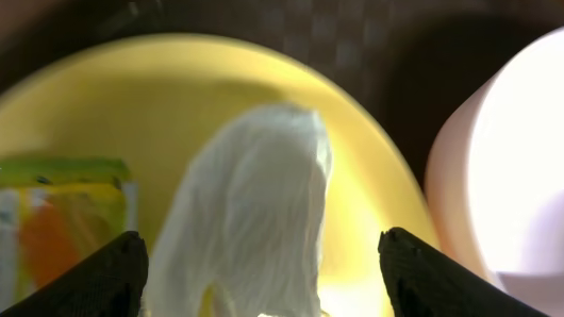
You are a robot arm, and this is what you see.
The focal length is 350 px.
How far is the yellow plate @ x=131, y=84 displaced sideways from the gripper fingers?
Answer:
5.1cm left.
Estimate the distance between the fingertips and the napkin @ x=258, y=189.
Answer:
2.4cm.
Give the up/down error between the gripper's forward axis and the yellow plate @ x=131, y=84, measured in the wrist camera view.
Answer:
2.6cm up.
How far does the TCP still need to travel forward to reach the level of the yellow plate @ x=131, y=84?
Answer:
6.1cm.
